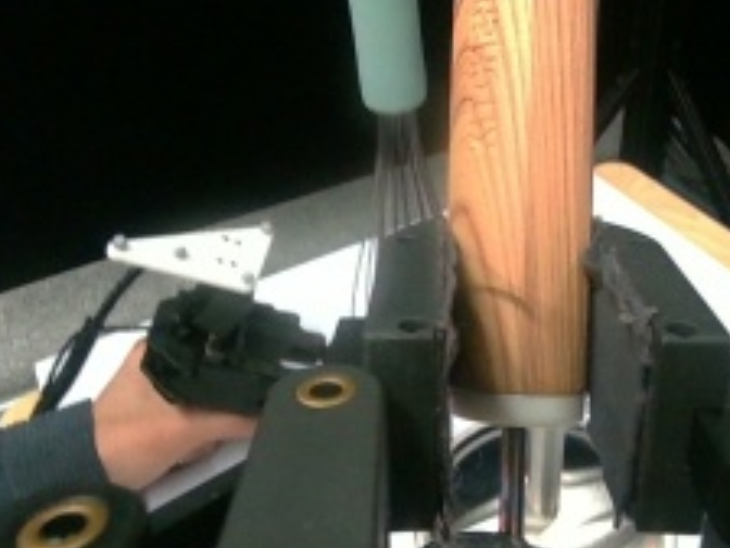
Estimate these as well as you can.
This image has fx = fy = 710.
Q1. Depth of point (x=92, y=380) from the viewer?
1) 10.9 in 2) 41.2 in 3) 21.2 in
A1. 3

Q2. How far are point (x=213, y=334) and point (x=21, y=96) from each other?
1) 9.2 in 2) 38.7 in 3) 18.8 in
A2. 2

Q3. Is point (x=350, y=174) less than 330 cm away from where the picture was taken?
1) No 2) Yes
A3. 2

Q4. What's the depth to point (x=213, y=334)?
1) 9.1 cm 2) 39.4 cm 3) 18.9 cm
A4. 2

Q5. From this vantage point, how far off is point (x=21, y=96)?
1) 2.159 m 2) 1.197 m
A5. 2

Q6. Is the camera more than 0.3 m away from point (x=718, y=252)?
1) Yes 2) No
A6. 1

